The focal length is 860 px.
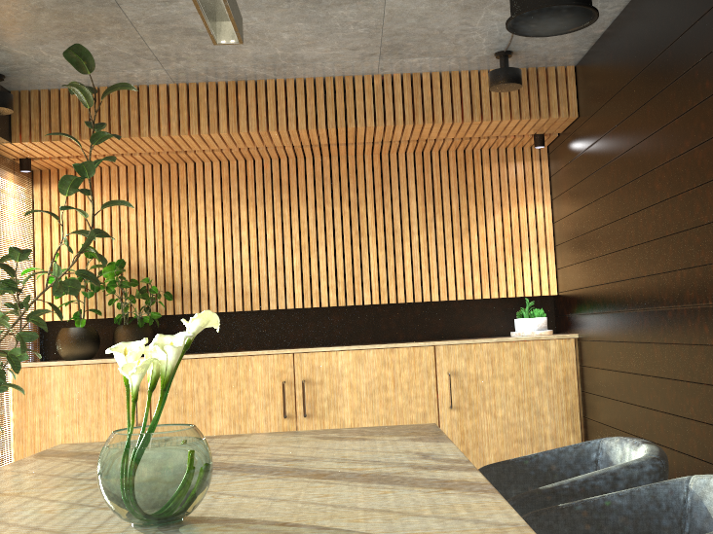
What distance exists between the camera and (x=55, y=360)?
823cm

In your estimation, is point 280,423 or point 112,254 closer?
point 280,423

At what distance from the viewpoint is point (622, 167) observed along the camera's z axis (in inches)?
237

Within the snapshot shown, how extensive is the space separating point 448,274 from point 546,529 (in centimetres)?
563

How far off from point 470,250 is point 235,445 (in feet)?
16.2

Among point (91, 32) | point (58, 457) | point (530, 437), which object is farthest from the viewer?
point (530, 437)

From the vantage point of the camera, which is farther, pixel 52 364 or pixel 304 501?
pixel 52 364

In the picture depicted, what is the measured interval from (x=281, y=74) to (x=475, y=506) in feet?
17.4

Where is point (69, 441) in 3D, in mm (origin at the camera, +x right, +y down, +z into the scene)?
(-2433, 1479, 7384)

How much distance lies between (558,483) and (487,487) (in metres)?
0.48

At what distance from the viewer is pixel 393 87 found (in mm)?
7232

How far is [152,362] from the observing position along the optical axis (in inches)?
91.3

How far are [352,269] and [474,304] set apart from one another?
1228mm

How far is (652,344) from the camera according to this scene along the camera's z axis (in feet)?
18.5

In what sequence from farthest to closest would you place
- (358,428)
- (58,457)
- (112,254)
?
(112,254) > (358,428) > (58,457)

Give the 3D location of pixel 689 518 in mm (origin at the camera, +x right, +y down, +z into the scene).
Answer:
(957, 725, 2472)

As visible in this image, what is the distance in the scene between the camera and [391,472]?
2833 millimetres

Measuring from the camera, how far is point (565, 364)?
7.46 m

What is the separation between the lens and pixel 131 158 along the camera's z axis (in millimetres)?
7822

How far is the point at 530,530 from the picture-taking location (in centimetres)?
194

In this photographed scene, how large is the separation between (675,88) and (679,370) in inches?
66.1

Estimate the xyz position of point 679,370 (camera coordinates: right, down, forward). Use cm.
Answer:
(195, 62, 517)

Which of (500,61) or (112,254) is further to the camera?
(112,254)
